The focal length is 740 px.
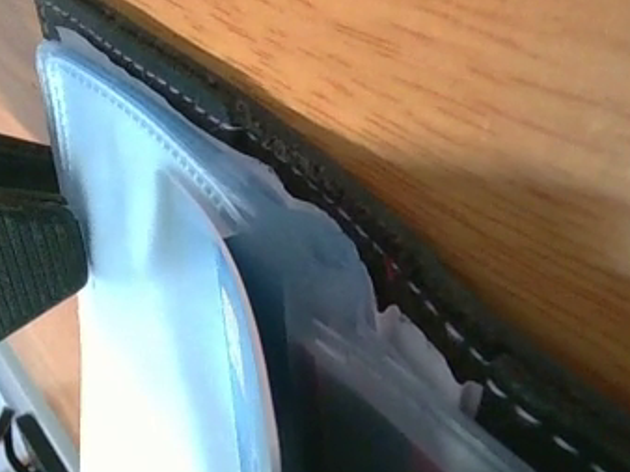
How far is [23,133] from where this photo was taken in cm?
17.5

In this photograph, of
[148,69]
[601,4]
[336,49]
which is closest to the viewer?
[601,4]

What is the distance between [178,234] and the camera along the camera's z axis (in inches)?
3.72

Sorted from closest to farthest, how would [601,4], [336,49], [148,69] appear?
1. [601,4]
2. [336,49]
3. [148,69]

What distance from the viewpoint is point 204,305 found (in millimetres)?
94

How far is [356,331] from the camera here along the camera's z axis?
0.069 metres

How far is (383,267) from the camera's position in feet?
0.215

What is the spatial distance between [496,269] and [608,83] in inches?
0.74

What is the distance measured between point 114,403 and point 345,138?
89 millimetres

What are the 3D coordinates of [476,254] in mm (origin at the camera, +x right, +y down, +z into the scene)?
(13, 2, 62)

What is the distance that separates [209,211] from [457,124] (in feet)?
0.113

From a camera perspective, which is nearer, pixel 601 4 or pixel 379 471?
pixel 601 4

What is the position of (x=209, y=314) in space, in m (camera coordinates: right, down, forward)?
(-0.014, 0.010, 0.094)

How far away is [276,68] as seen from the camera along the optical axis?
0.076 meters

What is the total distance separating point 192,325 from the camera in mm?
99

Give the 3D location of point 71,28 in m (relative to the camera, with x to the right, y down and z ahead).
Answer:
(-0.037, -0.031, 0.112)

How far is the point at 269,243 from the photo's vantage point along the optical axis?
3.01 inches

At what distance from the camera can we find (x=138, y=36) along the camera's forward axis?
0.098 meters

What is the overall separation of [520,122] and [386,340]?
23mm

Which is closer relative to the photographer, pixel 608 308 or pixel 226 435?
pixel 608 308

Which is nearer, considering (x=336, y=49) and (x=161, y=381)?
(x=336, y=49)

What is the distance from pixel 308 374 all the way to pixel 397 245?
1.9 centimetres

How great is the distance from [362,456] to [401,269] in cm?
2.2
